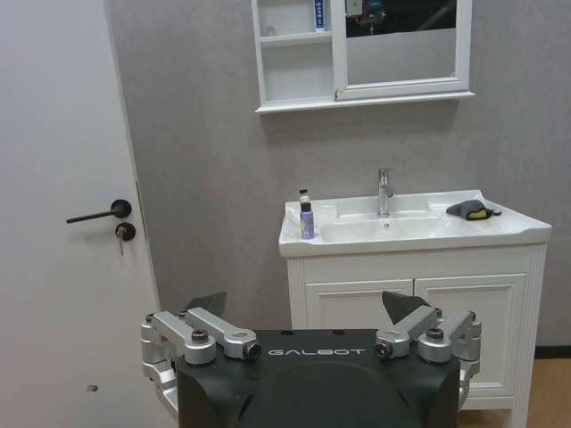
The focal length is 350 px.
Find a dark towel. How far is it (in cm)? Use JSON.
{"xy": [473, 209], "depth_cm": 125.2}
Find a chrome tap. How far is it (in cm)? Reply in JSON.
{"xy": [385, 192], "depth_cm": 138.7}
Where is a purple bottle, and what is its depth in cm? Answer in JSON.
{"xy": [306, 216], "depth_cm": 116.5}
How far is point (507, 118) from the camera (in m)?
1.38
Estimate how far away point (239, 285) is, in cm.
161.4
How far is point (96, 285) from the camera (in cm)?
99.0
